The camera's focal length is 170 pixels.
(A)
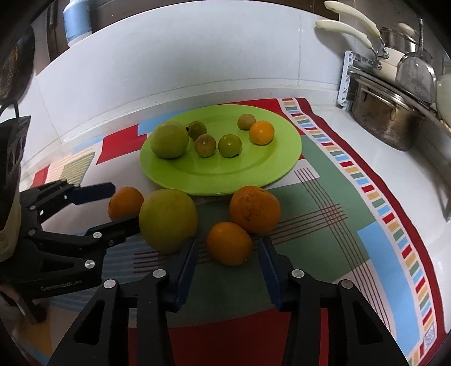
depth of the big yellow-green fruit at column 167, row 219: 12 cm
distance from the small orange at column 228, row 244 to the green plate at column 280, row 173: 9 cm
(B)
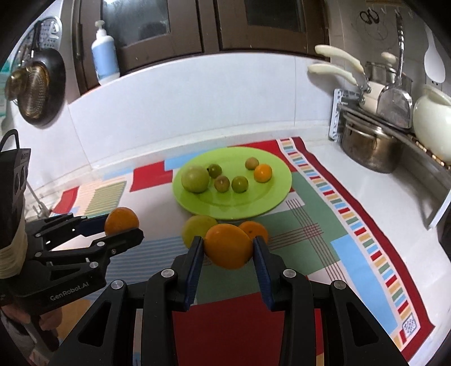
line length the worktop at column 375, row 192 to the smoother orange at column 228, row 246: 35 cm
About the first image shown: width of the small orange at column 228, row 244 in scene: 3 cm
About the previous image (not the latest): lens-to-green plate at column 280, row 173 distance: 17 cm
